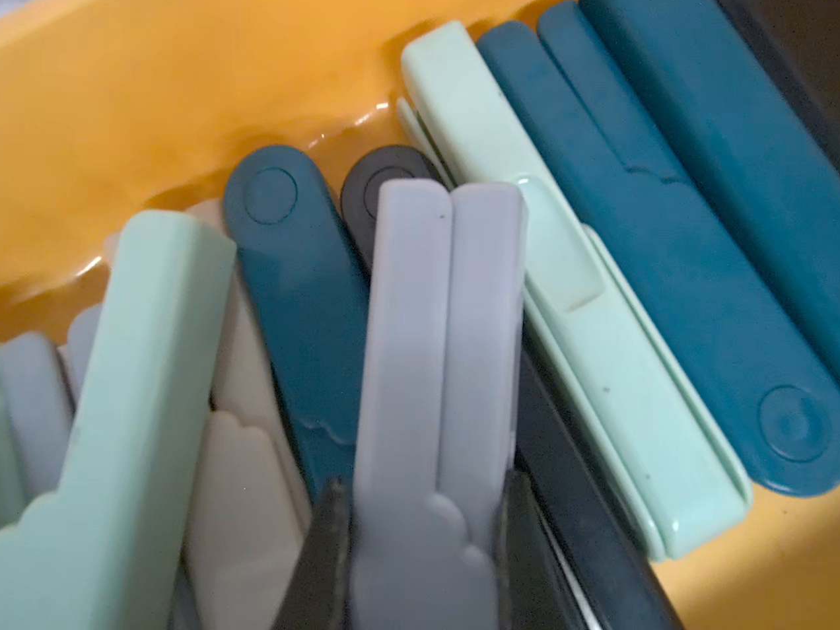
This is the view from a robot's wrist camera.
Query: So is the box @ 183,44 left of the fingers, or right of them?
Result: left
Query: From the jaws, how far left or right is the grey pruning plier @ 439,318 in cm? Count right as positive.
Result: 0.8
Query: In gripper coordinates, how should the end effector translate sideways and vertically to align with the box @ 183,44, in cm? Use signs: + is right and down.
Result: (-5.4, -8.1)
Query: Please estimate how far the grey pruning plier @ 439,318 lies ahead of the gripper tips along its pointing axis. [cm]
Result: 0.8
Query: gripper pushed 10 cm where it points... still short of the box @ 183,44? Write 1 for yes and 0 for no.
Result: 0
